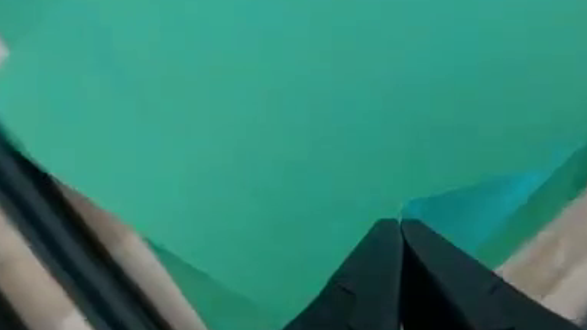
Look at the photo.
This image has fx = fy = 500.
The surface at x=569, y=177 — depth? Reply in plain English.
Looking through the camera, the surface at x=569, y=177 is about 23.0 cm away.
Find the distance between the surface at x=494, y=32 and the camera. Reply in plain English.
Relative to the camera, the surface at x=494, y=32 sits at a depth of 24.9 cm.
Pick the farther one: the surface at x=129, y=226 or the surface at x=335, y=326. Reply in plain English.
Comparing the surface at x=335, y=326 and the surface at x=129, y=226, the more distant object is the surface at x=129, y=226.
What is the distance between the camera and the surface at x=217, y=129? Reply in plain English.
Measured from the camera, the surface at x=217, y=129 is 27.3 cm away.
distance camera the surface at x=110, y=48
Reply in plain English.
The camera depth at the surface at x=110, y=48 is 29.3 cm.
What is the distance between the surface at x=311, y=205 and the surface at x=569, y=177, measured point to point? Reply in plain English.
Between the surface at x=311, y=205 and the surface at x=569, y=177, the distance is 13.1 cm.
